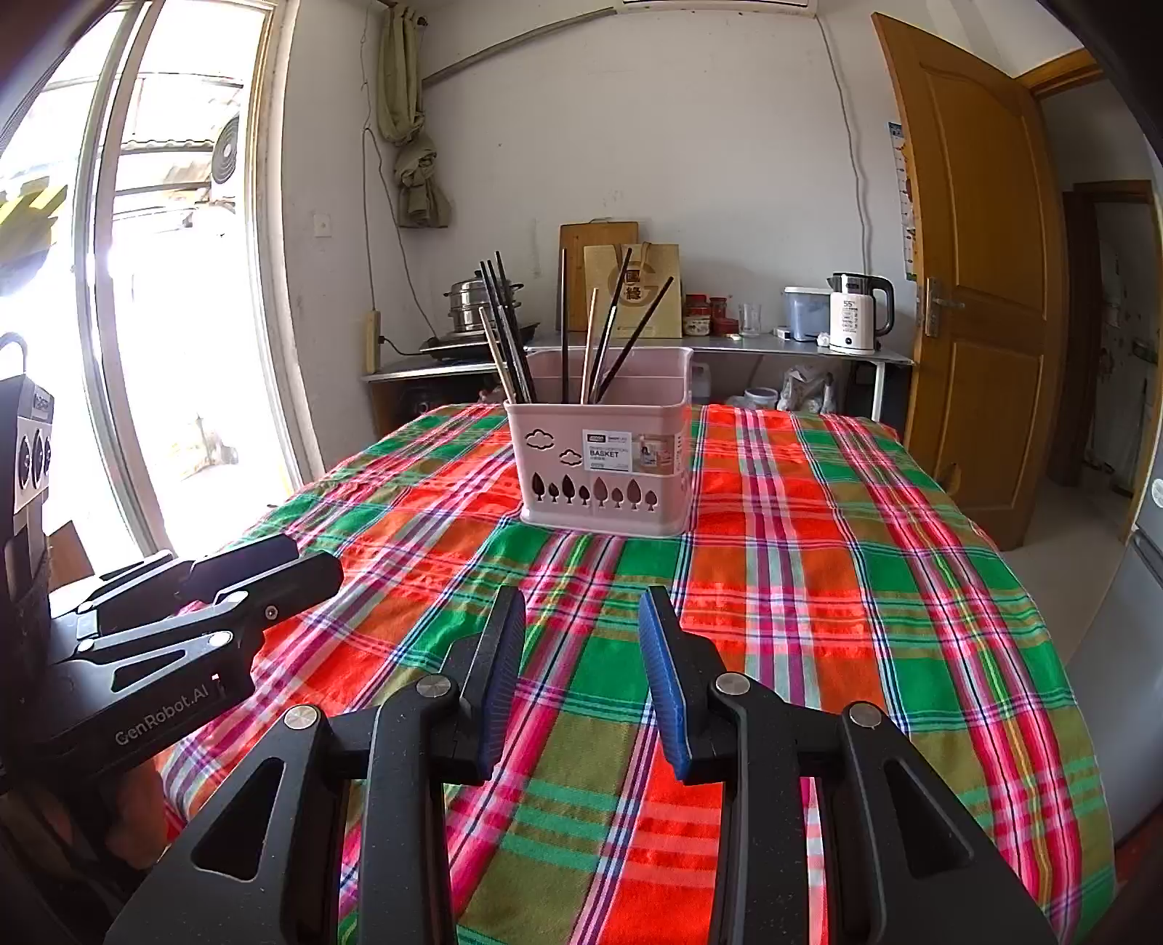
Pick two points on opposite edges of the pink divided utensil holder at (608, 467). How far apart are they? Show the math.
Actual span ≈ 14.3 cm
Edge pixels: (513, 440), (687, 442)
Span in the image = √((687 - 513)² + (442 - 440)²) = 174 px
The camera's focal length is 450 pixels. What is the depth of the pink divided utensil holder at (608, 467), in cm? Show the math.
Depth = focal length · actual span / span in the image = 450 · 14.3 / 174 = 37.0 cm
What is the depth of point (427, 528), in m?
0.40
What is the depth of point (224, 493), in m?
2.33
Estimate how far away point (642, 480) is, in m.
0.35
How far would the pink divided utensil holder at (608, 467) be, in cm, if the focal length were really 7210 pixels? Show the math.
Depth = focal length · actual span / span in the image = 7210 · 14.3 / 174 = 592.5 cm
